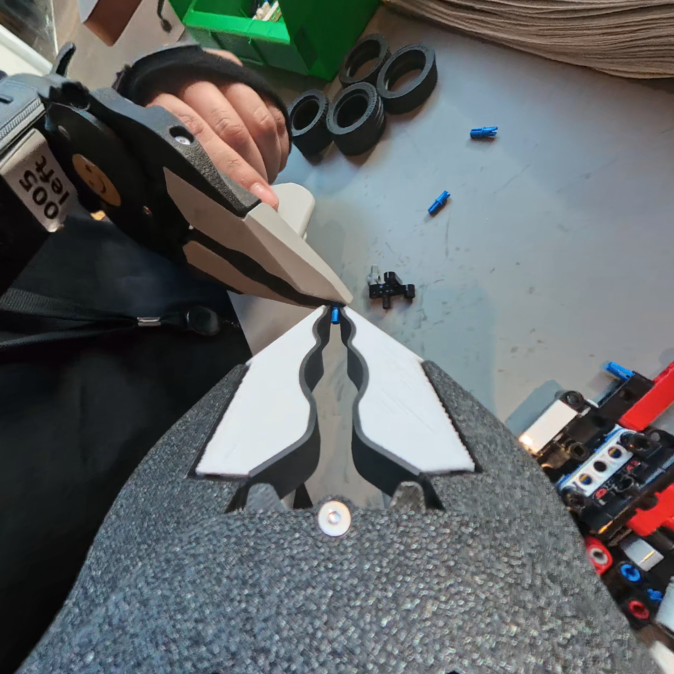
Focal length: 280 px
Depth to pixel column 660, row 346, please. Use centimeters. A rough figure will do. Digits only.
13
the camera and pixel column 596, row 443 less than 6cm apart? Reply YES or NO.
NO.
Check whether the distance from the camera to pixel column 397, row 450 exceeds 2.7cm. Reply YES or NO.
YES.
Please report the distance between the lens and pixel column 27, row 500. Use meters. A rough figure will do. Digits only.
0.16
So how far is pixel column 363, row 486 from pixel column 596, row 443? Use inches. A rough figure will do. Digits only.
5
